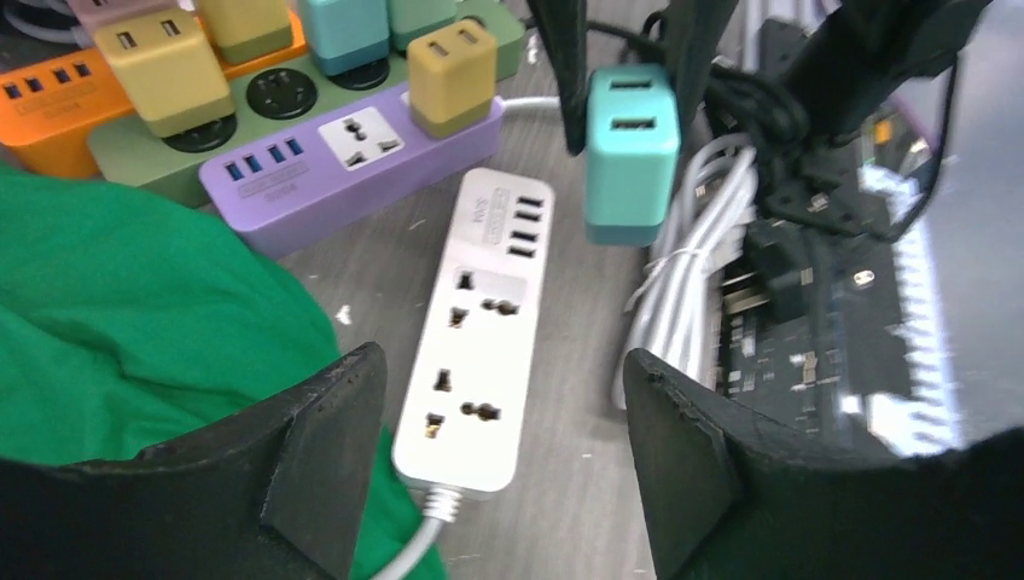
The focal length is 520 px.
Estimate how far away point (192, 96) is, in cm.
24.2
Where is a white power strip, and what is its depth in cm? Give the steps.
Location: (460, 423)
Opposite edges: (425, 323), (533, 344)
Apparent size = √((533 - 425)² + (344 - 323)²) = 110 px
Actual size ≈ 4.9 cm
Depth = focal length · actual size / apparent size = 520 · 4.9 / 110 = 23.2 cm
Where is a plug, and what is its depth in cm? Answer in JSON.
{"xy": [634, 138], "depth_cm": 14.7}
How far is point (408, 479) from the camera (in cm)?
20.5
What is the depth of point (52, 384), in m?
0.191
